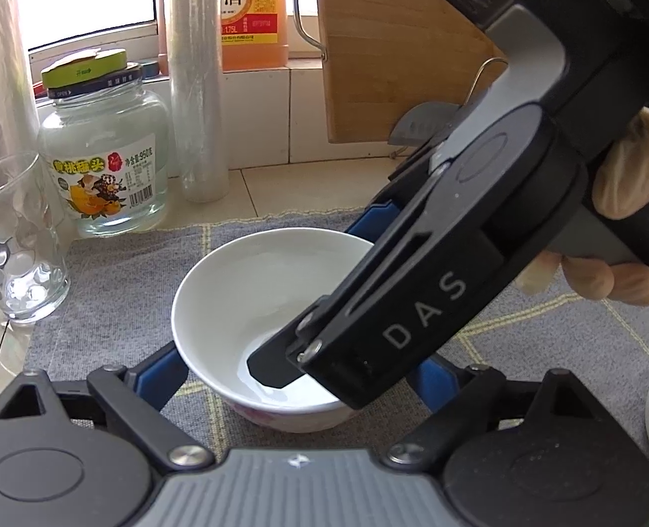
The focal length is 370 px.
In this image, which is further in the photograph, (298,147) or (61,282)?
(298,147)

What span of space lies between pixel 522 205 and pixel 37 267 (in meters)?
0.25

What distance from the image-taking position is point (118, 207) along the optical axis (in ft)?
0.85

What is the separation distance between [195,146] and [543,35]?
291 mm

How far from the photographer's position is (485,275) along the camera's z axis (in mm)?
70

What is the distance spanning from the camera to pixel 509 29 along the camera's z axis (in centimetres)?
9.1

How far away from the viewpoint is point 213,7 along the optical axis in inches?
9.44

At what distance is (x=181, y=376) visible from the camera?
129 millimetres

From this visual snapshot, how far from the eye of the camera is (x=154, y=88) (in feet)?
0.92

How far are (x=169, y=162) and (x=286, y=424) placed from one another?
266 millimetres

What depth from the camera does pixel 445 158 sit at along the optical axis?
11.9 cm

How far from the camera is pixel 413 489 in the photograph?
4.9 cm

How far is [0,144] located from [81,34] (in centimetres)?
24.3

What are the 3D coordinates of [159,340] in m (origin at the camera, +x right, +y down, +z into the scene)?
(-0.095, 0.045, 0.197)

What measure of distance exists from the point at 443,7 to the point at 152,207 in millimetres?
354

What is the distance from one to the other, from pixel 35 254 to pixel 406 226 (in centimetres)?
21.9

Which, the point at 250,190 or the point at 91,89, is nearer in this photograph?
the point at 91,89

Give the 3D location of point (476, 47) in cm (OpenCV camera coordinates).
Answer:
(17.4, -23.9, 33.9)

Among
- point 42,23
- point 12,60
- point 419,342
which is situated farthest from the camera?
point 42,23

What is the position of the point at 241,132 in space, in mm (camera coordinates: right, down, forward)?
(-87, -138, 369)

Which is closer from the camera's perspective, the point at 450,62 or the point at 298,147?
the point at 450,62

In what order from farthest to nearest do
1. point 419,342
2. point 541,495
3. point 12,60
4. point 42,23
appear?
point 42,23 > point 12,60 > point 419,342 > point 541,495

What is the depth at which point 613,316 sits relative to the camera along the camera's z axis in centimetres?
23.6
